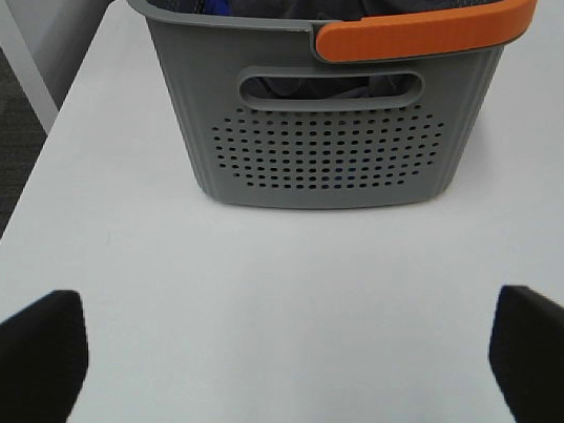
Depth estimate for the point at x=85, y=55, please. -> 66.0 cm
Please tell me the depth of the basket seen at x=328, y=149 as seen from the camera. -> 38.2 cm
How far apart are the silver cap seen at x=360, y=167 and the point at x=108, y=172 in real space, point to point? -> Silver cap not visible
